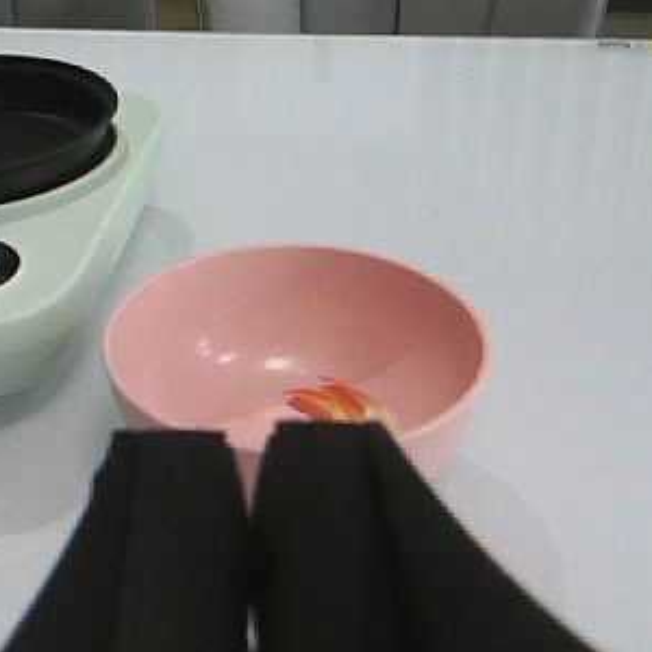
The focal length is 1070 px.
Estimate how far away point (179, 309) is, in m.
0.407
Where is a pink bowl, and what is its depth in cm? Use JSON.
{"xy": [237, 327], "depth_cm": 42.3}
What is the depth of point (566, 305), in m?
0.499
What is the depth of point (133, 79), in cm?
80.4
